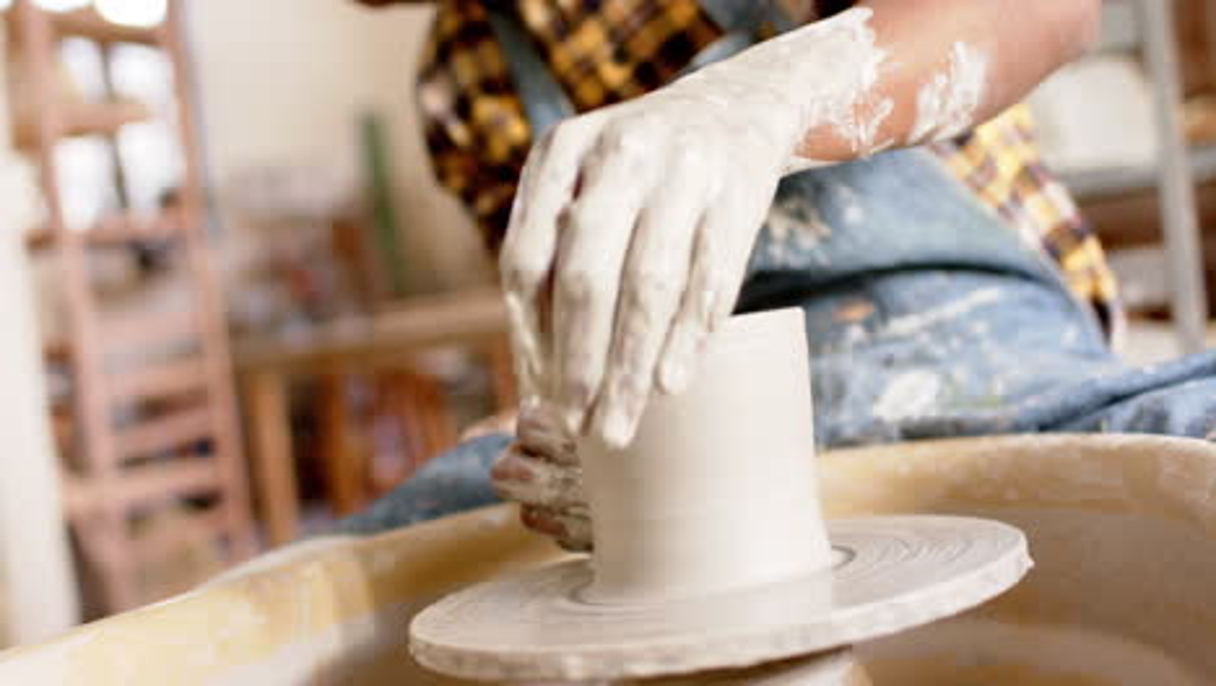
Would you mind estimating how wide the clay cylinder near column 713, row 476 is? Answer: Best guess: 4.5 inches.
